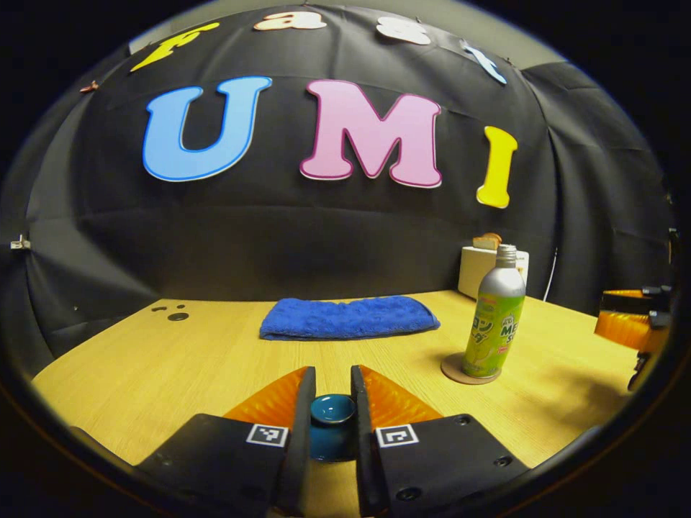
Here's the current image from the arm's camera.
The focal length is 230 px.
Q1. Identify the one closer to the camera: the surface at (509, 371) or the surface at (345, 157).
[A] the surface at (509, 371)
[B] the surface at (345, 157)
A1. A

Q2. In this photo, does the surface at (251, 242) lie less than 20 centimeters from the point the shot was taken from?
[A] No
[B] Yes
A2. A

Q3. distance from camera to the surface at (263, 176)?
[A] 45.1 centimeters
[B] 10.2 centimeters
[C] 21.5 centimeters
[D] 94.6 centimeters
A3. A

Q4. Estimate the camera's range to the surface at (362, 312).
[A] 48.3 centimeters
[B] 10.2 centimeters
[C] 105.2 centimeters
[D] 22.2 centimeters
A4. A

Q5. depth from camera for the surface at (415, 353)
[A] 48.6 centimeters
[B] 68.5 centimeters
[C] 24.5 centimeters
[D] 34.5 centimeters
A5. D

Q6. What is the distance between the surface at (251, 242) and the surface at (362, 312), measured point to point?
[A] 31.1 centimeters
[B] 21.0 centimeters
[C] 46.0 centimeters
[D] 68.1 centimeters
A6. A

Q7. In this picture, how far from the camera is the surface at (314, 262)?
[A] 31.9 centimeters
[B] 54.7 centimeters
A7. B

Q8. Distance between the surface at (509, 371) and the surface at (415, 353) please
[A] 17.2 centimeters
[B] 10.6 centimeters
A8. A

